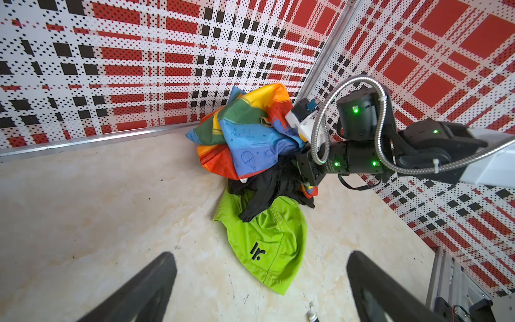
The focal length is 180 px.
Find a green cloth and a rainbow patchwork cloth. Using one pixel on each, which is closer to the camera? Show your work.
Green cloth: at (278, 228), depth ≈ 41.4 cm
Rainbow patchwork cloth: at (245, 133), depth ≈ 34.1 cm
Depths: 34.1 < 41.4
Answer: rainbow patchwork cloth
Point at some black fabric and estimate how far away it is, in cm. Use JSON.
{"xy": [278, 181], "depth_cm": 36.5}
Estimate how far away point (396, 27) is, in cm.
56.3
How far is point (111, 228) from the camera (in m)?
0.319
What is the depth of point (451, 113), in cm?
52.4
